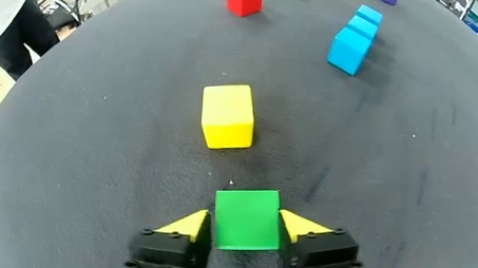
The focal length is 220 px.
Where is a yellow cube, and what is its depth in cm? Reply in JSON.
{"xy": [227, 121], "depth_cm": 12.7}
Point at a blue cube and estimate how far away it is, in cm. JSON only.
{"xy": [351, 45], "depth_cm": 17.5}
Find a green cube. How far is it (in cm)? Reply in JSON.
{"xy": [246, 214], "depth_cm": 10.2}
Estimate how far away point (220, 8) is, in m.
0.246
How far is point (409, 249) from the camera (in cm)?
11.2
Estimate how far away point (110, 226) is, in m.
0.117
